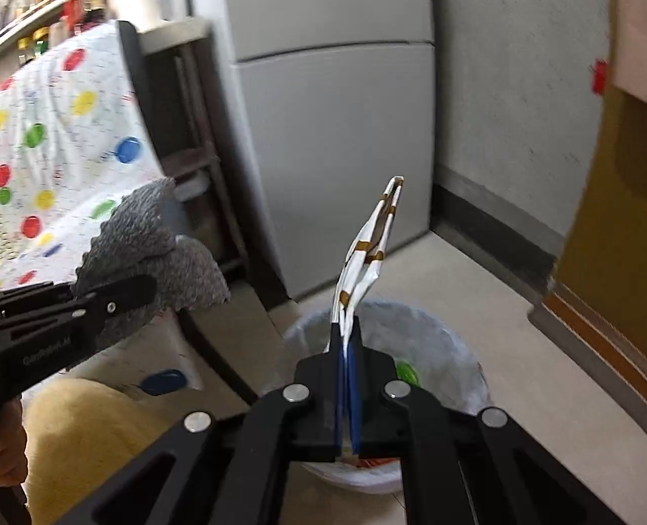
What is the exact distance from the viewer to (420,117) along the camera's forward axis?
702 millimetres

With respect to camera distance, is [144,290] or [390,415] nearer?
[390,415]

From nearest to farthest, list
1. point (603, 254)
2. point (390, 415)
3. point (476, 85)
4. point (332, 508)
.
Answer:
1. point (390, 415)
2. point (332, 508)
3. point (603, 254)
4. point (476, 85)

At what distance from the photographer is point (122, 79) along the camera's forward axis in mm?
380

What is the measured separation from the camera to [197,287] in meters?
0.196

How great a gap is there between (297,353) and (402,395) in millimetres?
367

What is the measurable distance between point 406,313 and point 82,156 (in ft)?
2.012

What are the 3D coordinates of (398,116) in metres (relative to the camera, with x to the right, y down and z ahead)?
(0.177, -0.350, 0.667)

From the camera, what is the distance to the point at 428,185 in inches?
33.61

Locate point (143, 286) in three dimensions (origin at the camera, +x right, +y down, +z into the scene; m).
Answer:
(-0.108, 0.015, 0.163)

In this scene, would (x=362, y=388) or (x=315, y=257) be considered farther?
(x=315, y=257)

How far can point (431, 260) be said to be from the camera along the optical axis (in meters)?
0.882

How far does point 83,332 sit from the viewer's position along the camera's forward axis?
0.099 metres

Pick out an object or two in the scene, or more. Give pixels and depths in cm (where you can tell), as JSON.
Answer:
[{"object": "clear plastic bag", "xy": [461, 350]}, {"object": "pale floor", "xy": [516, 370], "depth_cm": 57.5}, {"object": "grey cabinet", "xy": [335, 119], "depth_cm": 59.6}, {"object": "grey towel", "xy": [154, 239], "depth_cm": 16.4}]

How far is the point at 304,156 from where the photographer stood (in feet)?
1.998

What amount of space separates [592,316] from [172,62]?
1429 mm

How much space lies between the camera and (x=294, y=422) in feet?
0.236

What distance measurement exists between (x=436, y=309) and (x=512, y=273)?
11.21 inches
